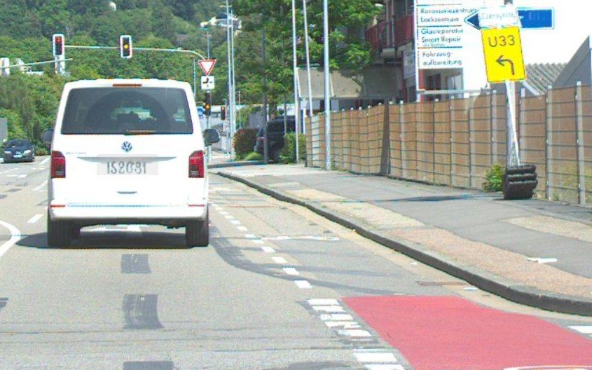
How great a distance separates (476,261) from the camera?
23733mm

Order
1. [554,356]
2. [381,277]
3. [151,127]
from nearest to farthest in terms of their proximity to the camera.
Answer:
[554,356], [381,277], [151,127]

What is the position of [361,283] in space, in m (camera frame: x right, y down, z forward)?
(0.60, 0.90, 22.11)

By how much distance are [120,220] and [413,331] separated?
1027cm

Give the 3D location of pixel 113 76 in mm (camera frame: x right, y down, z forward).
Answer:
(-2070, -1218, 27187)

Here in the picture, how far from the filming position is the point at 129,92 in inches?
1064

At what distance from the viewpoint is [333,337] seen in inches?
663

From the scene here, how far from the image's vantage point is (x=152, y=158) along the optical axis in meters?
27.0

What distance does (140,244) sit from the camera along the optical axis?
2845 cm

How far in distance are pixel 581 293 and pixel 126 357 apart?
5.06m

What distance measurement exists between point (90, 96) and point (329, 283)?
6.01 meters

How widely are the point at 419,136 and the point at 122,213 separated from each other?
1056 inches

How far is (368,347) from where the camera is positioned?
1589 cm

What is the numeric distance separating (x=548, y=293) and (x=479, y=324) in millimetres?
1774

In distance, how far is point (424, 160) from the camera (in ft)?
174

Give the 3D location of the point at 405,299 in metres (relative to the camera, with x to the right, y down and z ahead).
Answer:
(0.92, 0.95, 20.03)

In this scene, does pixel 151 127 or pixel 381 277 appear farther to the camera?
pixel 151 127

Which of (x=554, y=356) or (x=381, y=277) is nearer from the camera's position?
(x=554, y=356)

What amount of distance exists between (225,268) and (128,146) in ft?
10.3

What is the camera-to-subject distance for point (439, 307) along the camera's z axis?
1909 centimetres

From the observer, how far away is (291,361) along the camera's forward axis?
14.8m

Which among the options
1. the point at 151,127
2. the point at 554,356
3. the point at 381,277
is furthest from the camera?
the point at 151,127
